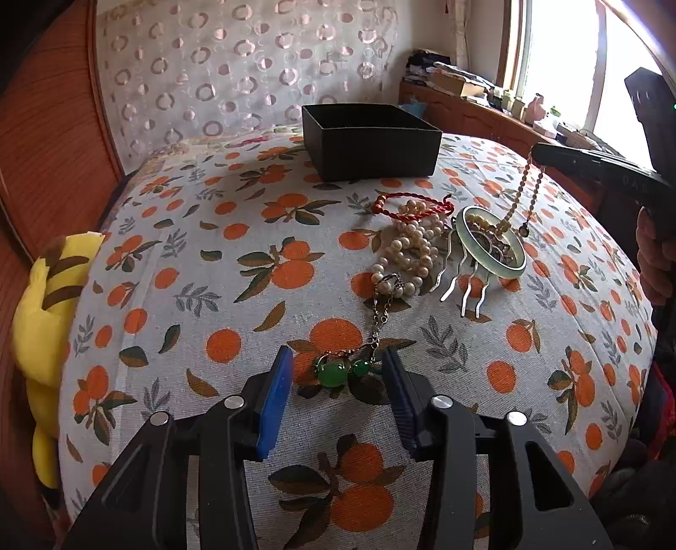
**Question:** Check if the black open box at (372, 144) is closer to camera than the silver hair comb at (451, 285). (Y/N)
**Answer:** N

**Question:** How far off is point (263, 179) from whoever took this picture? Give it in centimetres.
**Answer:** 24.9 centimetres

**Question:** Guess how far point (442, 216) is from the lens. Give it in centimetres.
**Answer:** 19.6 centimetres

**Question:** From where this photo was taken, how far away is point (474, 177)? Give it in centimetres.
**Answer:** 27.6 centimetres

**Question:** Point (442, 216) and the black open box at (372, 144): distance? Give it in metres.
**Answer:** 0.095 metres

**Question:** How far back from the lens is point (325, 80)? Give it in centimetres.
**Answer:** 157.1 centimetres

